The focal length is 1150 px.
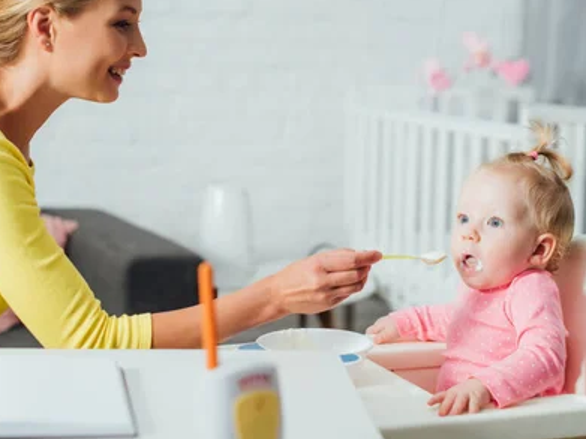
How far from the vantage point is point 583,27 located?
3346 mm

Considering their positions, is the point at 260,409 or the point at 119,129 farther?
the point at 119,129

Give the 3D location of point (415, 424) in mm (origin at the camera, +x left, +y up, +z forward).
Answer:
(-118, -197, 1112)

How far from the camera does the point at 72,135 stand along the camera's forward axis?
3475 mm

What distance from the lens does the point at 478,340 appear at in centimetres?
148

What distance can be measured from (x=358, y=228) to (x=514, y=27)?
927mm

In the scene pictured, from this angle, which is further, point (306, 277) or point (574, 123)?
point (574, 123)

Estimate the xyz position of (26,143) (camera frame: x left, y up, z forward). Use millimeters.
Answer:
(362, 104, 1557)

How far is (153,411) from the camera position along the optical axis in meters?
0.97

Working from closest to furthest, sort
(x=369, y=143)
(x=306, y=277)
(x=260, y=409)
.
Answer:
(x=260, y=409), (x=306, y=277), (x=369, y=143)

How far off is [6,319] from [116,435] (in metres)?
1.91

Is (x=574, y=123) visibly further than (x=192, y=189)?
No

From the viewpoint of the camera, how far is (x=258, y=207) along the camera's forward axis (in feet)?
12.1

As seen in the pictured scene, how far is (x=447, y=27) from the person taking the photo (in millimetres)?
3779

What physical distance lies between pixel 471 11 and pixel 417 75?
29cm

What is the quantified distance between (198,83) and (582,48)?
3.79ft

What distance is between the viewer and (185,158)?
359 centimetres

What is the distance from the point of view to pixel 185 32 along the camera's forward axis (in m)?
3.52

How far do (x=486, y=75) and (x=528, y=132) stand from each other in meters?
1.40

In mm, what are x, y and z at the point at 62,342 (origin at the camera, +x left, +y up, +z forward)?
(263, -140, 1314)

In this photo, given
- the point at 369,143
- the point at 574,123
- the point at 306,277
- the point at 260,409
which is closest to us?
the point at 260,409

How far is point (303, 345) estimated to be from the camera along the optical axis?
4.61 ft

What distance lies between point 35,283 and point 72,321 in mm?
60
